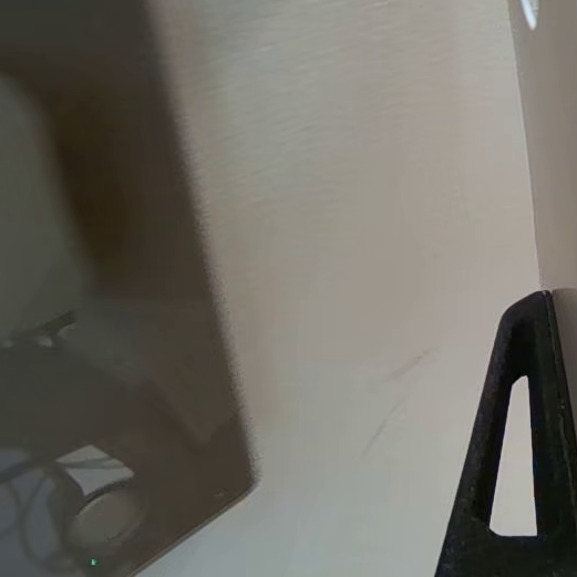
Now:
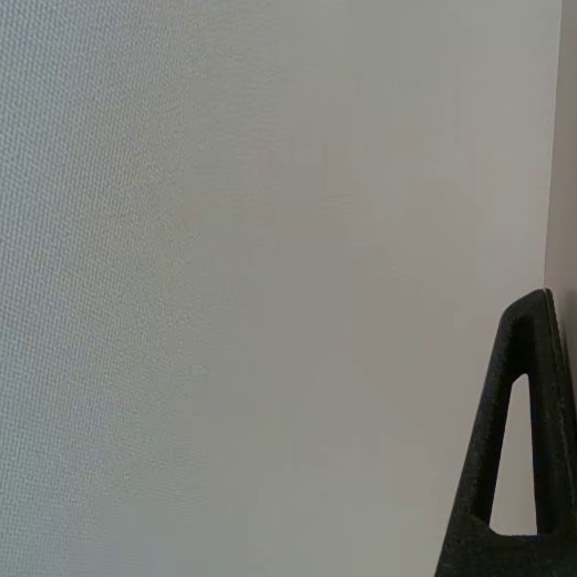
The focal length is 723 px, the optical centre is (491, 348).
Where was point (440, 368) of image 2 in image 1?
out of view
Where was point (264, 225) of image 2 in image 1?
out of view
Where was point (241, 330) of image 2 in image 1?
out of view
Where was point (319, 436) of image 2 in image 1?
out of view
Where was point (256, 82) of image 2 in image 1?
out of view
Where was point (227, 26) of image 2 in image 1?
out of view
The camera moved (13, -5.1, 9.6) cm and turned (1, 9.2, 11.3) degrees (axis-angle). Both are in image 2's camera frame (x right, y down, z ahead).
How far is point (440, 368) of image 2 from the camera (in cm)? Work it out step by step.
Match in image 1: out of view, so can't triangulate
Depth ≈ 52.3 cm
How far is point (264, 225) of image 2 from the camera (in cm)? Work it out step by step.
Match in image 1: out of view, so can't triangulate
Depth ≈ 31.4 cm
